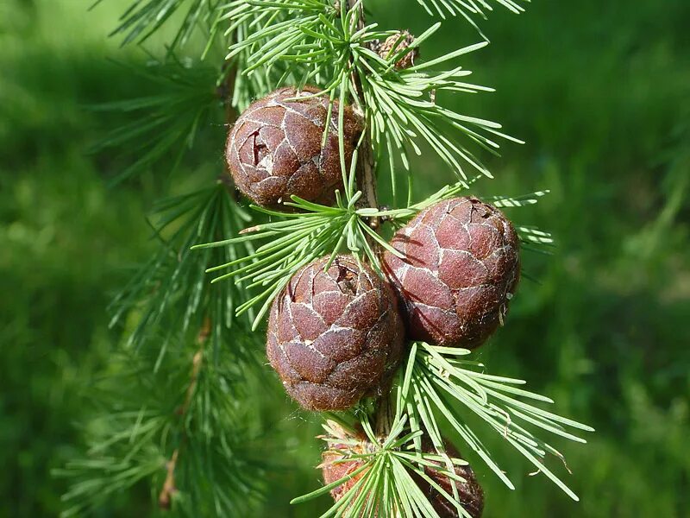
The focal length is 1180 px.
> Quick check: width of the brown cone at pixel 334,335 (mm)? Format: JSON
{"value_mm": 22}
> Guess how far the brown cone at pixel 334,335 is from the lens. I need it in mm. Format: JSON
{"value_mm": 195}
